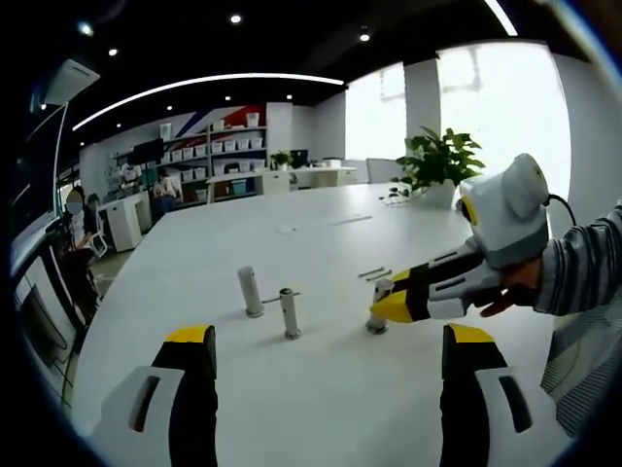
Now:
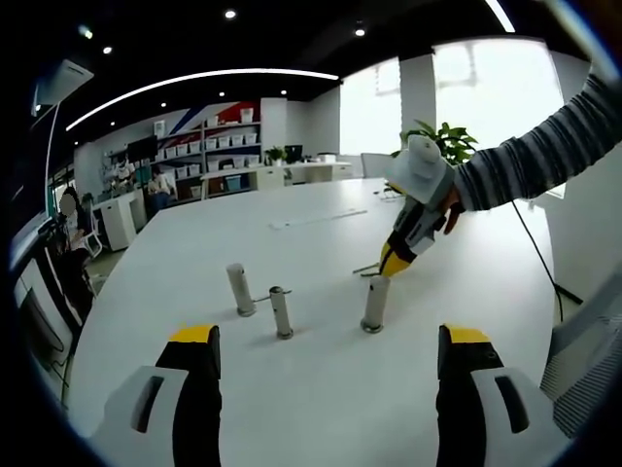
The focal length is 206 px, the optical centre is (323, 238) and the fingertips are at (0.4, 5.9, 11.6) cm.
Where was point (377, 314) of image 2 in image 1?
[381, 316]
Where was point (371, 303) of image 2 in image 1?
[376, 305]
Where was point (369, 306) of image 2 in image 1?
[374, 309]
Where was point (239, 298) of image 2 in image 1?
[248, 299]
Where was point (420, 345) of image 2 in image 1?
[424, 346]
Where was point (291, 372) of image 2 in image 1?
[298, 370]
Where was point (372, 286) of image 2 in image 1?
[377, 289]
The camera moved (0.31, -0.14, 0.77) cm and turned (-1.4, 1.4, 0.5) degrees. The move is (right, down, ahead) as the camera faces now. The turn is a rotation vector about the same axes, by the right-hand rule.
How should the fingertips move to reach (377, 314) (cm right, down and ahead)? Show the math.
Same point in image 1: (381, 316)
Lens distortion: small
Corrected for the turn = (381, 316) rotated by (1.4, -1.4, -0.5) degrees = (376, 309)
Disparity in y = 309 - 314 = -5 px, too small to triangulate
Depth by eye ~ 20.0 cm
Right of the camera ~ 5.6 cm
Down from the camera ~ 7.9 cm
From the fingertips = (right, down, depth) - fingertips = (5.6, 7.9, 20.0) - (0.4, 5.9, 11.6) = (5.2, 2.0, 8.4) cm
If I closed now, would that point be between the fingertips? no
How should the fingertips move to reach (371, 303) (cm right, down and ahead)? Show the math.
Same point in image 1: (376, 305)
Lens distortion: small
Corrected for the turn = (376, 305) rotated by (1.4, -1.4, -0.5) degrees = (371, 299)
Disparity in y = 299 - 303 = -4 px, too small to triangulate
Depth by eye ~ 19.5 cm
Right of the camera ~ 4.8 cm
Down from the camera ~ 6.4 cm
From the fingertips = (right, down, depth) - fingertips = (4.8, 6.4, 19.5) - (0.4, 5.9, 11.6) = (4.4, 0.5, 7.9) cm
If I closed now, would that point be between the fingertips? no
